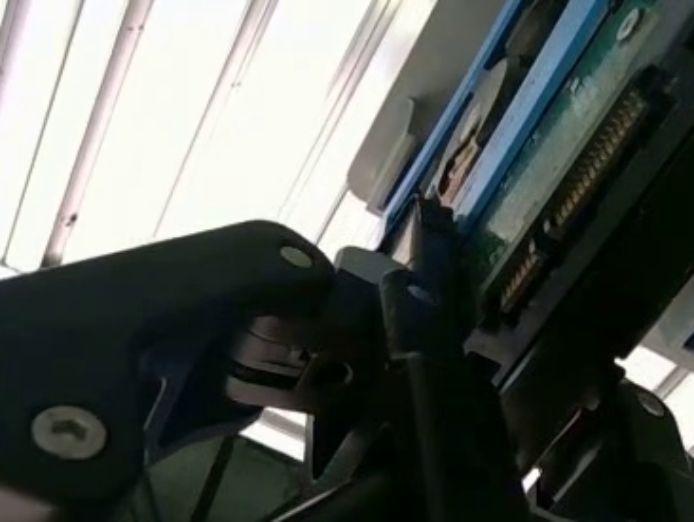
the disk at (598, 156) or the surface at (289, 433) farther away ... the surface at (289, 433)
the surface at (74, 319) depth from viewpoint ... 0.084 m
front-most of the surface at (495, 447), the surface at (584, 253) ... the surface at (495, 447)
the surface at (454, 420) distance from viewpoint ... 0.086 m
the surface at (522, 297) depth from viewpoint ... 0.119 m
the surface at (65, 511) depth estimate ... 0.065 m
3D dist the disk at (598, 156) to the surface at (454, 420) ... 0.049 m
